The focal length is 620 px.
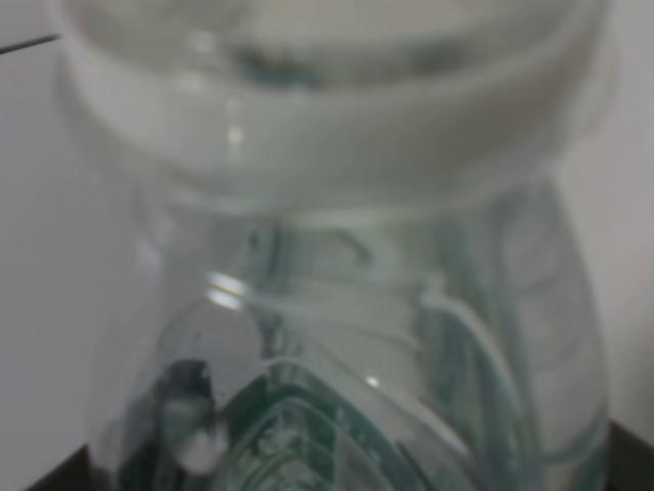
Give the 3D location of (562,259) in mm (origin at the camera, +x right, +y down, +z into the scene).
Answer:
(84, 6, 222)

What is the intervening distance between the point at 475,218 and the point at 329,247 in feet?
0.184

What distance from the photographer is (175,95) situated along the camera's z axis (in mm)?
257

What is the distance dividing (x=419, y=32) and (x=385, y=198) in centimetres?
6.9

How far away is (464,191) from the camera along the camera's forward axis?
240 millimetres

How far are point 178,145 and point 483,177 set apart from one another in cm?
12.4

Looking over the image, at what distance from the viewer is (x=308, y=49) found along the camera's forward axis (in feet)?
0.831

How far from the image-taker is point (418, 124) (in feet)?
0.814

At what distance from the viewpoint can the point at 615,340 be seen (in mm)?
218

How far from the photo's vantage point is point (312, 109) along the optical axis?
25.1 centimetres

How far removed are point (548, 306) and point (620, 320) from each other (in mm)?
23

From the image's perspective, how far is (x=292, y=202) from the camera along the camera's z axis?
0.252 meters

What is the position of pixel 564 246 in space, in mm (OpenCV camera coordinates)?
(85, 2, 222)

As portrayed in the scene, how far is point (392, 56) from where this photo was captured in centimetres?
25.1

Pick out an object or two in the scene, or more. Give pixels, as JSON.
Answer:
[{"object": "bottle", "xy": [347, 358]}]
